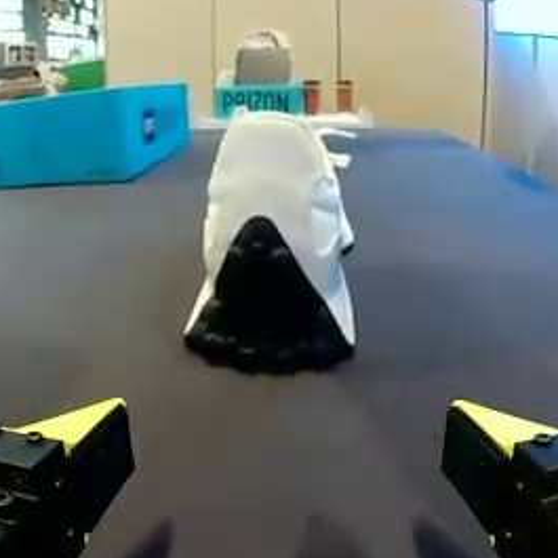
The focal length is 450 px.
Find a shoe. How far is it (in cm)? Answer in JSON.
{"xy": [276, 232], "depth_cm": 19.3}
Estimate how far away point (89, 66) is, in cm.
362.6
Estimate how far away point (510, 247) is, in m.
0.372
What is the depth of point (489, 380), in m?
0.204
